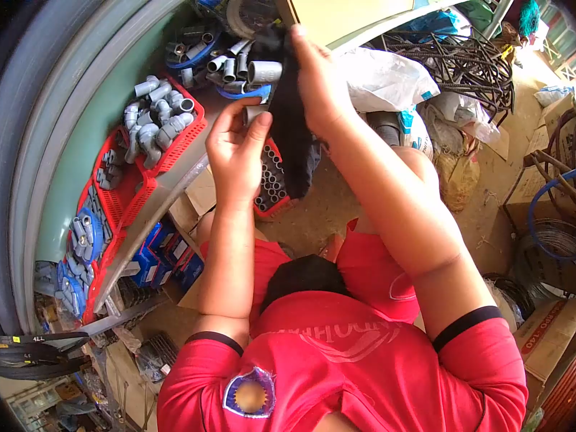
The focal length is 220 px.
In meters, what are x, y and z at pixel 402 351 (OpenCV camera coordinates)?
(0.133, 0.156, 0.195)

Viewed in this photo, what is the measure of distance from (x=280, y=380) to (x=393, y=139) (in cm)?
74.6

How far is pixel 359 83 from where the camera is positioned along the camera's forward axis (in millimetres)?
645

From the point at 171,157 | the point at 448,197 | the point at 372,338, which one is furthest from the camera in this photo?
the point at 448,197

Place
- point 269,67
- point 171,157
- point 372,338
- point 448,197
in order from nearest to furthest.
point 269,67 < point 372,338 < point 171,157 < point 448,197

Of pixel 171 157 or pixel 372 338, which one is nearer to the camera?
pixel 372 338

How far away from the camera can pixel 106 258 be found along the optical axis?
0.508 m

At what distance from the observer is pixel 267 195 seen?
2.702 ft

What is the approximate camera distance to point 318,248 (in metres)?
1.011

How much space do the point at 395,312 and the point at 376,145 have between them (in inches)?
11.53

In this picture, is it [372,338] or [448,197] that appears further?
[448,197]

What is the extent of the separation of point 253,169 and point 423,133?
0.809 meters

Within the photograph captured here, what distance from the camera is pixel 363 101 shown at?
2.114 feet

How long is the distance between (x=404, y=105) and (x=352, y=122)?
0.543 m

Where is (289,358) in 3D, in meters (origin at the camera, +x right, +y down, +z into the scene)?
(0.001, 0.162, 0.215)

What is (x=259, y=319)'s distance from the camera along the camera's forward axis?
1.504 feet

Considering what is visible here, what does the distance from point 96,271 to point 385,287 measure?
814 mm

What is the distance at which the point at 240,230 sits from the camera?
30.4 centimetres

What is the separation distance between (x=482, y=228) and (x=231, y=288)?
1.349m

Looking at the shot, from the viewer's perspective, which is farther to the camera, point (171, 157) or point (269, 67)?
point (171, 157)

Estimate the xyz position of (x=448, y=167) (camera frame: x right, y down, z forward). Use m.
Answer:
(0.791, -0.249, 0.868)

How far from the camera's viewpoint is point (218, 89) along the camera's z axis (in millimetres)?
415

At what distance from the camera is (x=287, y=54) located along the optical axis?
0.196 meters
